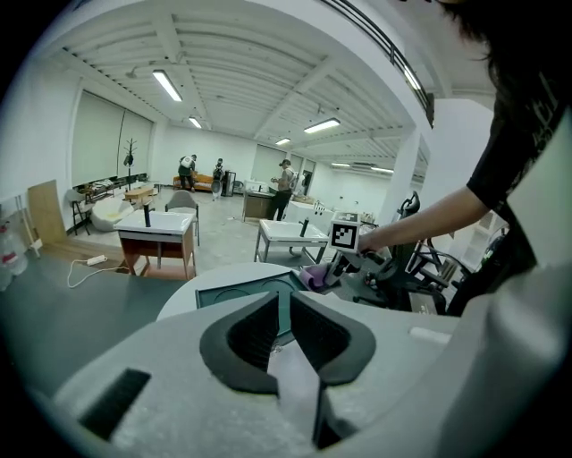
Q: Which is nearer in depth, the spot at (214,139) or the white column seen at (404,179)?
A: the white column seen at (404,179)
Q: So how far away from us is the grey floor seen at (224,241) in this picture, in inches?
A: 88.1 in
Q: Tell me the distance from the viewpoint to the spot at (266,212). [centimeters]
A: 338.1 cm
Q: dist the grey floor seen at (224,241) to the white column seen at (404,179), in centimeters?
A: 305.8 cm
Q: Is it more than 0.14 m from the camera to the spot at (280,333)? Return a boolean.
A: true
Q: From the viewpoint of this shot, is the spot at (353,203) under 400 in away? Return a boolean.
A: true
